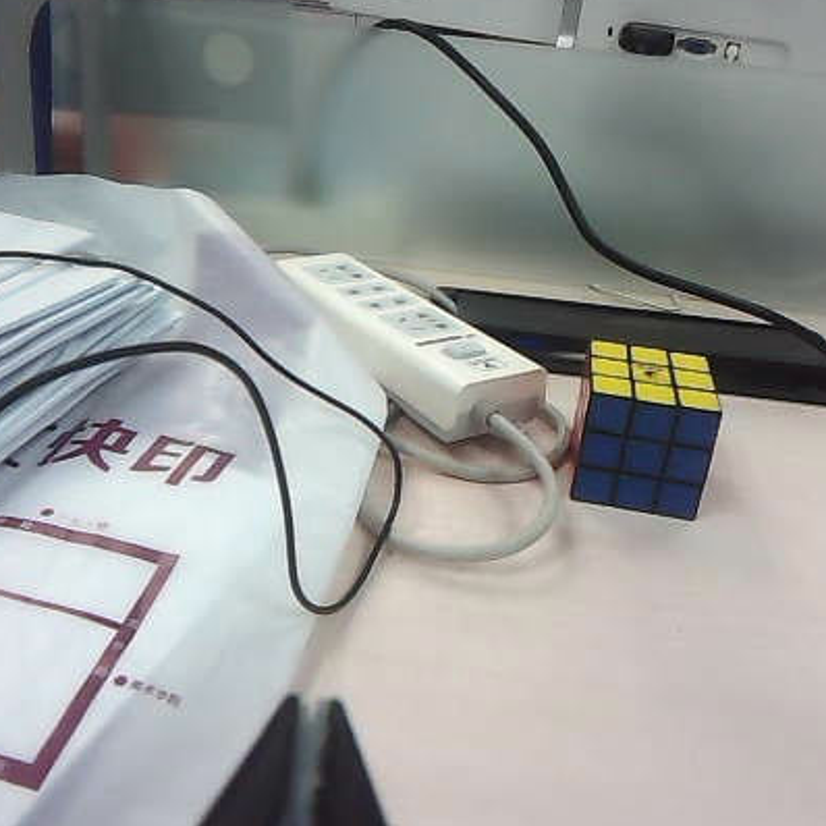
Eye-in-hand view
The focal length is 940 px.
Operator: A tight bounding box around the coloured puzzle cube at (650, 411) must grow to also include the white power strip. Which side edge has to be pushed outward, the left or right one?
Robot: left
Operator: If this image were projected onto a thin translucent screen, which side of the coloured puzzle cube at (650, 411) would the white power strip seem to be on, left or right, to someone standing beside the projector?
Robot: left
